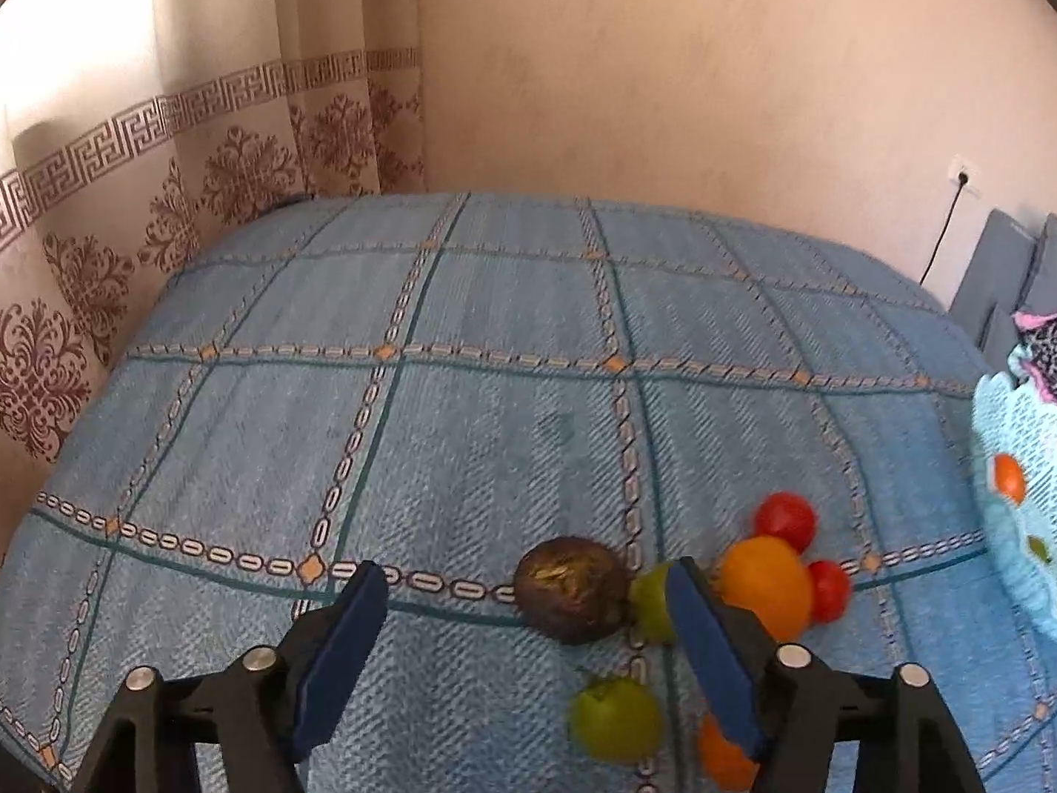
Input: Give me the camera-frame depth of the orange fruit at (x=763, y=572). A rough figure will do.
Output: 14 centimeters
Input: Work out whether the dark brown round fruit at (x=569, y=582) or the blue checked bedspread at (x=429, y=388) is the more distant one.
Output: the blue checked bedspread
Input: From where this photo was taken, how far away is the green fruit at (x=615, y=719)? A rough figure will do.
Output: 12 centimeters
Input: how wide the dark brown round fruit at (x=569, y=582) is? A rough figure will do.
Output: 4 centimeters
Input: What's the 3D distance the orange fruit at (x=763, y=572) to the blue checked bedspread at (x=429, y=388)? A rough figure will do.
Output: 17 centimeters
